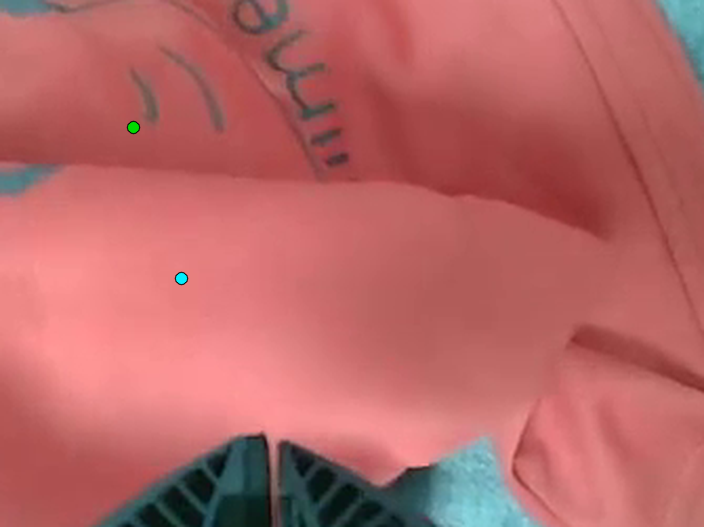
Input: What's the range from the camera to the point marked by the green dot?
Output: 16.5 centimeters
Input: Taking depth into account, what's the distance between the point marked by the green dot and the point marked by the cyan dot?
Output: 3.4 centimeters
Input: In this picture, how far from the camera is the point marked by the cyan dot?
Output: 14.6 centimeters
